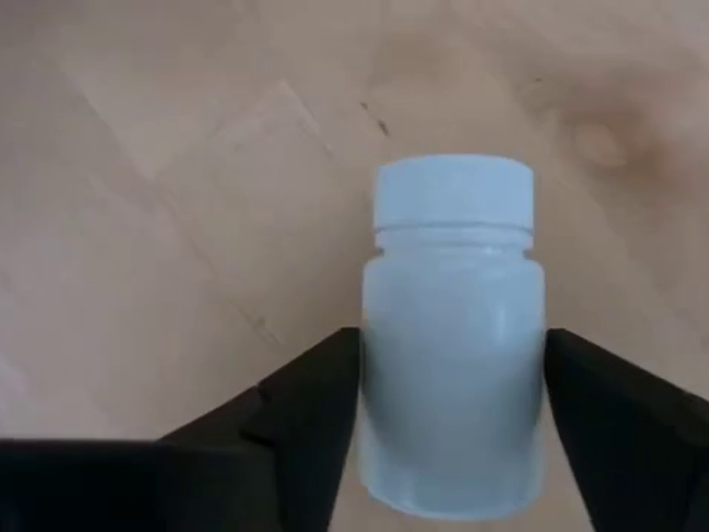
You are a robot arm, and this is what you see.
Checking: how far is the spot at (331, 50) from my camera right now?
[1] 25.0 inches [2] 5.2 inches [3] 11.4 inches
2
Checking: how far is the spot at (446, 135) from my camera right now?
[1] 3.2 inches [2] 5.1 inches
2
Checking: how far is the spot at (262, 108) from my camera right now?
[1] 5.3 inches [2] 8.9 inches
1
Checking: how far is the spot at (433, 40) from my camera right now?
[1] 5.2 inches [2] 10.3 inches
1
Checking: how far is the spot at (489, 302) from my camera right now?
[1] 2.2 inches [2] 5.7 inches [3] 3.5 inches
3
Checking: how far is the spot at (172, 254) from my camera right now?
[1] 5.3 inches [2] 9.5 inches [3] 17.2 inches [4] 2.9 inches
1
